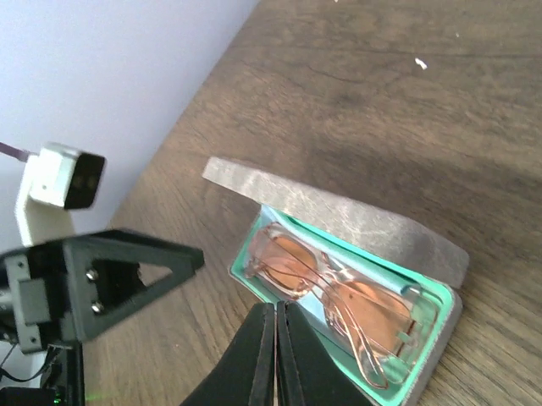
Farther one, the sunglasses or the lid? Tell me briefly. -> The sunglasses is further.
From end to end, how long is the lid? A rough figure will do. Tell me briefly. -> Probably 6 in.
